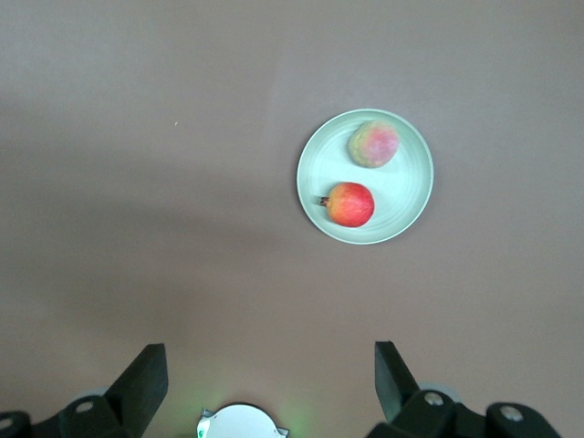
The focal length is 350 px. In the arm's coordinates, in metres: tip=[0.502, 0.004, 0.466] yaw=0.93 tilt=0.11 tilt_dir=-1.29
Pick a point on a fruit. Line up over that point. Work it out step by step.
Fruit: pixel (349, 204)
Spot straight below the gripper: (303, 201)
Error right in the image: about 0.075 m
Error up in the image: about 0.003 m
Image right, in the arm's axes = (cos(yaw), sin(yaw)) = (cos(0.93), sin(0.93)) = (0.598, 0.802)
Image up, in the arm's axes = (-sin(yaw), cos(yaw)) = (-0.802, 0.598)
Move = error right * image right + error up * image up = 0.075 * (0.598, 0.802) + 0.003 * (-0.802, 0.598) = (0.042, 0.062) m
New position = tip + move = (0.502, 0.004) + (0.042, 0.062) = (0.544, 0.066) m
Distance to move = sqrt(0.042^2 + 0.062^2) = 0.075 m
Lined up before moving (within 0.02 m)? 0.075 >= 0.02, so no
